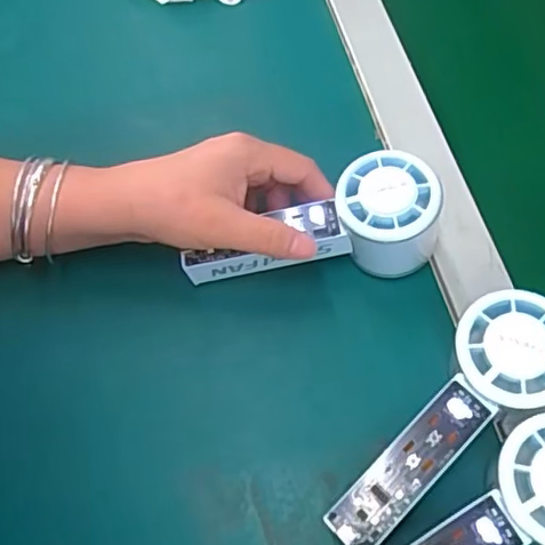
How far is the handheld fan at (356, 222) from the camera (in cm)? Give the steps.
Endpoints: (181, 252), (435, 242)
Real size ≈ 15.0 cm
Apparent size = √((435 − 181)² + (252 − 242)²) = 254 px
Focal length ≈ 640 px
Depth = focal length × real size / apparent size = 640 × 15.0 / 254 = 37.8 cm
